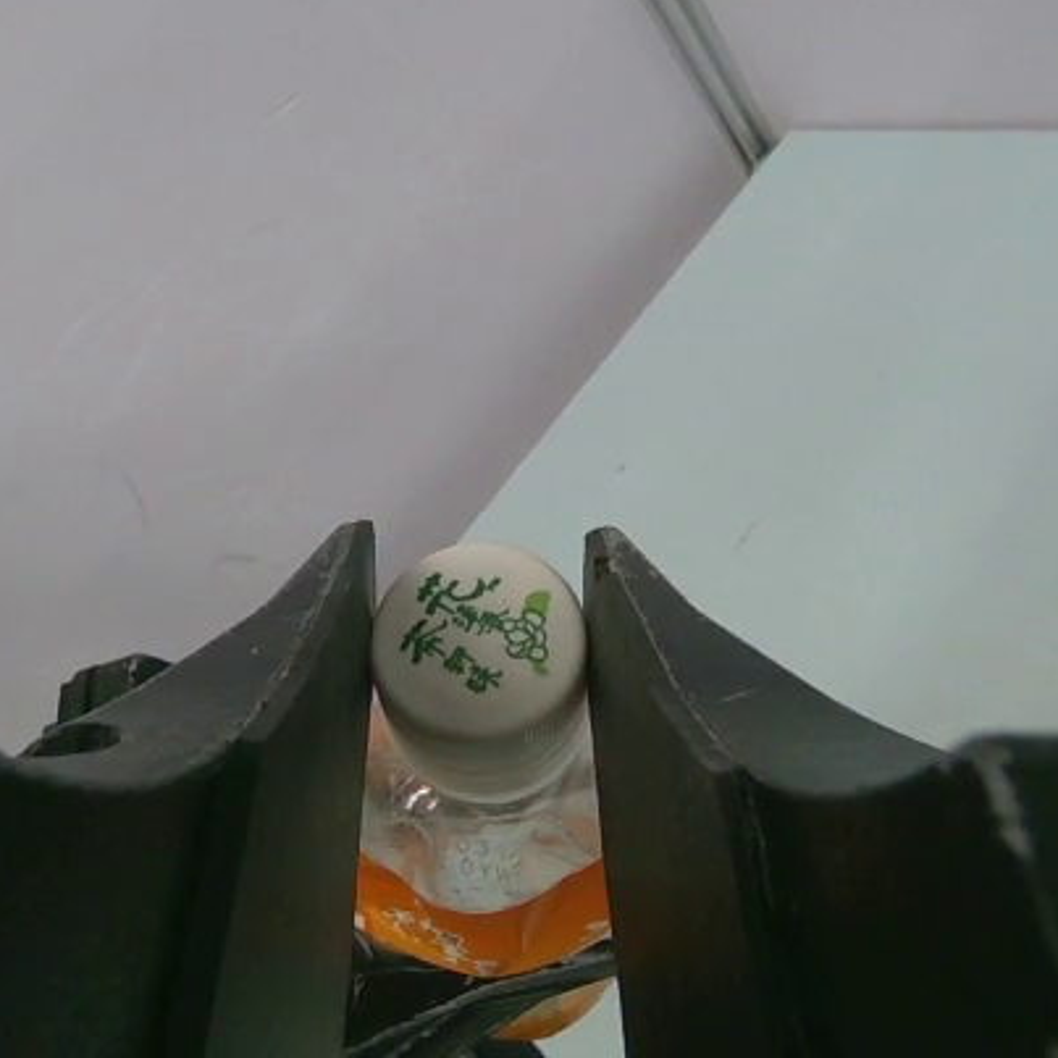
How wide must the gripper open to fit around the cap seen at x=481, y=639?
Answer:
1.9 cm.
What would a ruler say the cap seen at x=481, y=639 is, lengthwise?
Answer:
3.3 cm.
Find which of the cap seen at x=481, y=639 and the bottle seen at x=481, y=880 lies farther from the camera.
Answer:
The bottle.
